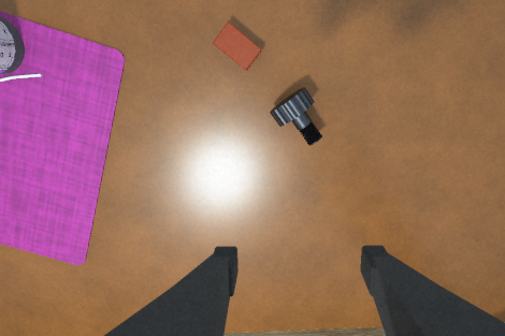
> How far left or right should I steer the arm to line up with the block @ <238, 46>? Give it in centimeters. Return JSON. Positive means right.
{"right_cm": -5.4}
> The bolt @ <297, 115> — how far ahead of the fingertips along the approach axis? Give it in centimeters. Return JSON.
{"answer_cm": 23.5}
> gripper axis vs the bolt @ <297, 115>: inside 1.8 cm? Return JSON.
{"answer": false}
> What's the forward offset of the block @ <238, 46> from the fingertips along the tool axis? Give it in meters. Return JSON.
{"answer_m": 0.263}
